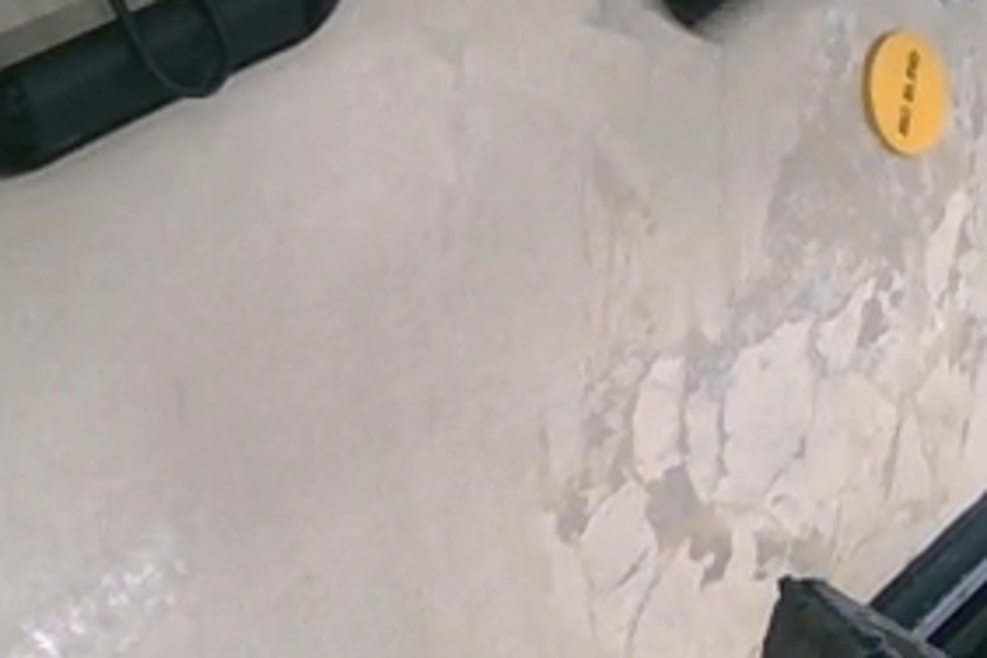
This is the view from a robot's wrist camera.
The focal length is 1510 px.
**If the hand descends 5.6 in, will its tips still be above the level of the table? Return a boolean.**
true

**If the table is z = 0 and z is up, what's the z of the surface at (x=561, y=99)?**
0 in

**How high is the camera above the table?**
14 in

